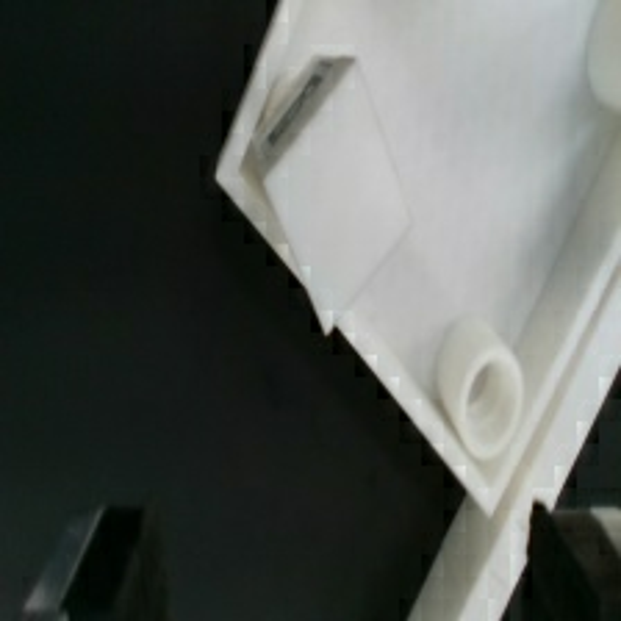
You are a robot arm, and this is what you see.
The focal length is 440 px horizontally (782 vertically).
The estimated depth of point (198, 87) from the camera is 0.19 m.
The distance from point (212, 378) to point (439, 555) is 0.14 m.
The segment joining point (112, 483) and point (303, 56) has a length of 0.15 m.
